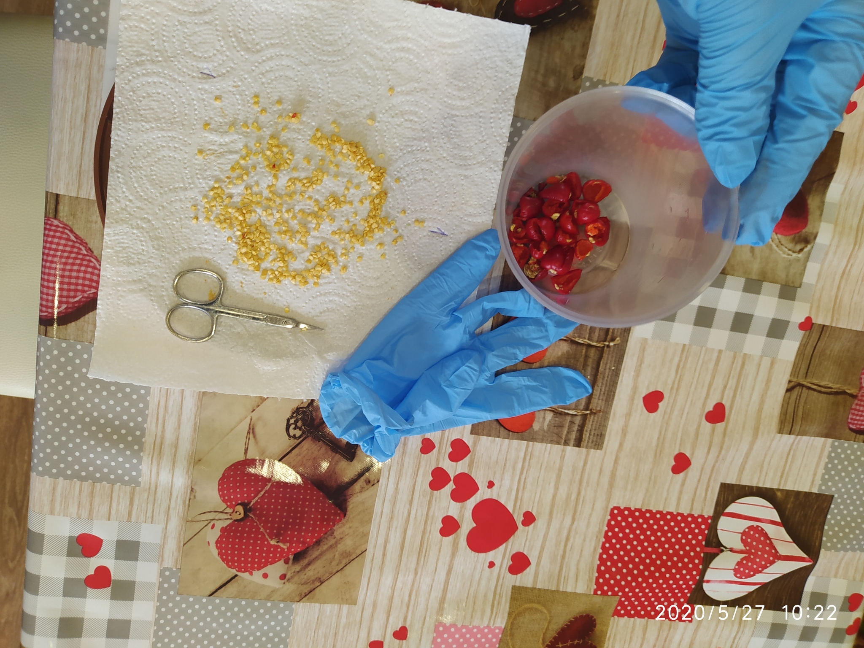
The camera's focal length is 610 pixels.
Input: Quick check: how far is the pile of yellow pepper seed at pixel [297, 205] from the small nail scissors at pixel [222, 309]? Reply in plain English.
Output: I'd say 70 mm.
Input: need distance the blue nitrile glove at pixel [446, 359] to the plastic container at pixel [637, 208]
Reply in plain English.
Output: About 140 mm, straight-line.
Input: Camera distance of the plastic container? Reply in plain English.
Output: About 353 mm from the camera.
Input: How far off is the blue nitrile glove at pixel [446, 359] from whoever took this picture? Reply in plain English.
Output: Roughly 347 mm.
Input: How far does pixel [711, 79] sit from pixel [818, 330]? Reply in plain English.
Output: Just about 180 mm.
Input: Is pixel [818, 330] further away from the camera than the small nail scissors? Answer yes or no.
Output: Yes.
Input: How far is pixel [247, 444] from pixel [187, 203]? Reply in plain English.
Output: 138 mm
